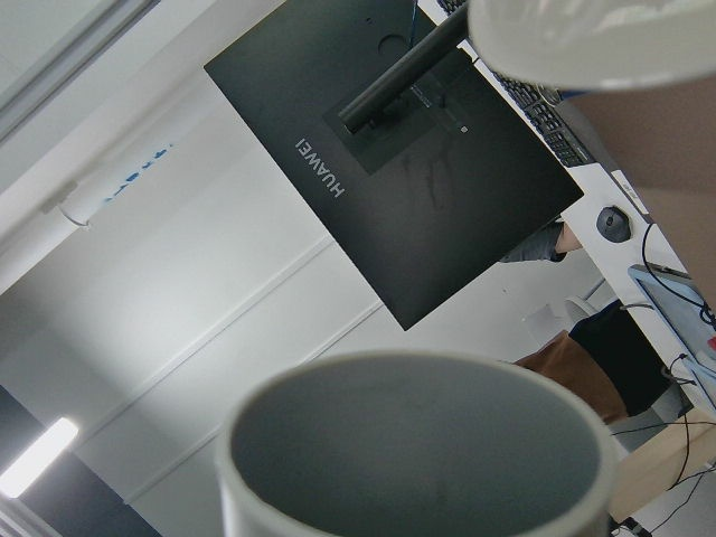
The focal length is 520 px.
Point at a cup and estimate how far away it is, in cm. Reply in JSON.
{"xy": [374, 444], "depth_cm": 15.1}
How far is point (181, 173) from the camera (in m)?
2.509
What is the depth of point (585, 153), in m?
0.934
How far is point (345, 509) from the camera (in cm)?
14.8
